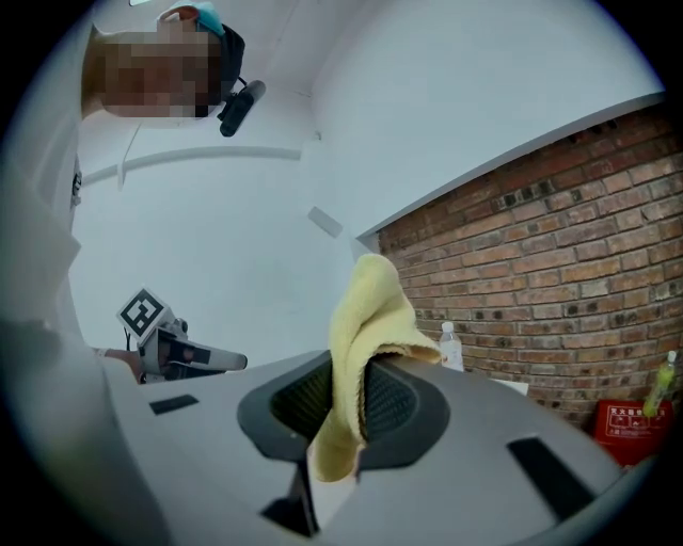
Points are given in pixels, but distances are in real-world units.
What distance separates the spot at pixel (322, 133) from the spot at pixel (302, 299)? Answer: 128.2 centimetres
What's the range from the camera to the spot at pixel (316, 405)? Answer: 7.9 centimetres
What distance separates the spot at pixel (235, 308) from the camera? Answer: 71.0 centimetres
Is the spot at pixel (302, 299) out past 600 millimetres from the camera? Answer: yes
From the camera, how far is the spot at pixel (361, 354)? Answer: 8.3 centimetres
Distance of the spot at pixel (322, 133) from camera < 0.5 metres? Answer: no
